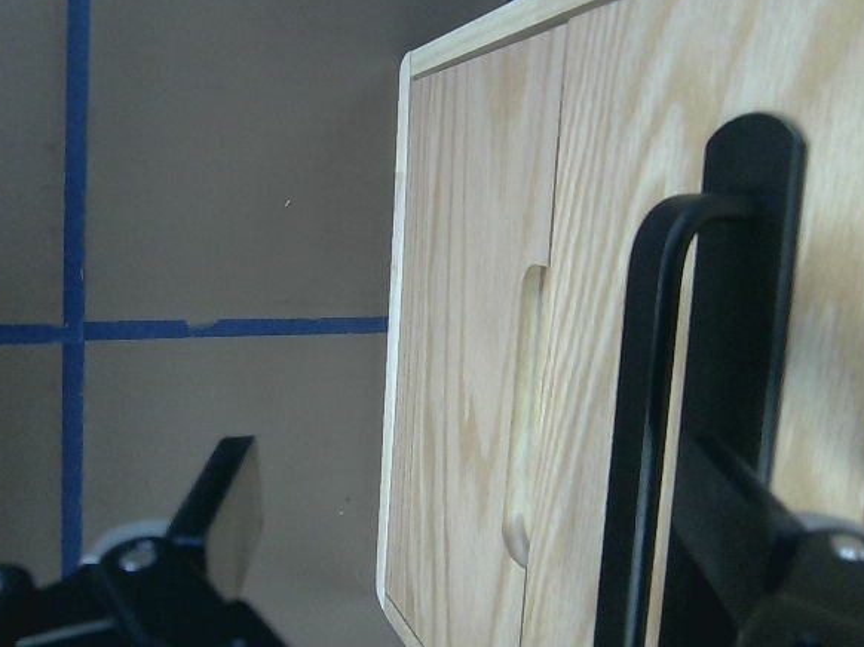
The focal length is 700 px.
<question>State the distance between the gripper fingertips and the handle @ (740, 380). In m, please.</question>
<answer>0.070 m</answer>
